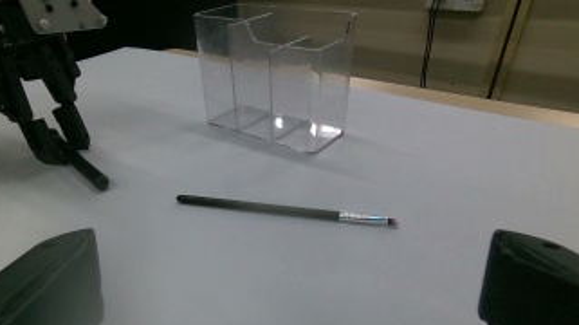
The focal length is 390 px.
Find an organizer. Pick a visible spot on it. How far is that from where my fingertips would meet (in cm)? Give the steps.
Where the fingertips would meet: at (284, 238), depth ≈ 11.2 cm
Organizer: at (275, 49), depth ≈ 29.7 cm
Forward = object depth - fingertip depth = 29.7 - 11.2 = 18.5 cm
Right of the fingertips ≈ 0.7 cm
Down from the fingertips ≈ -13.3 cm
Straight-line distance = sqrt(forward^2 + right^2 + down^2) = sqrt(18.5^2 + 0.7^2 + (-13.3)^2) = 22.8 cm
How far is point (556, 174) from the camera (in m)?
0.29
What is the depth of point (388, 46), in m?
1.41
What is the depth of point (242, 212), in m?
0.27
